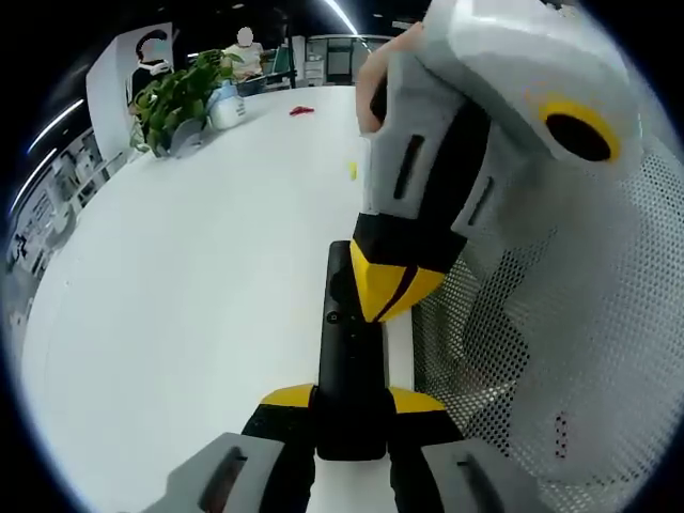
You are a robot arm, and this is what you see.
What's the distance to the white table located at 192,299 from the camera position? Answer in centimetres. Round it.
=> The white table located at 192,299 sits about 16 cm away.
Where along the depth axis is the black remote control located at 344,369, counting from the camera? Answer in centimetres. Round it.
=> That's 11 cm.
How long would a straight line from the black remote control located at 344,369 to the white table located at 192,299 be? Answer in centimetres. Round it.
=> Roughly 15 cm in a straight line.
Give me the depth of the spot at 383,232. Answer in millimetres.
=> Maybe 93 mm.
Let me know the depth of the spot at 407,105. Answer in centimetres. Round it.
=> Somewhere near 6 cm.
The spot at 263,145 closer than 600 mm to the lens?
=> yep
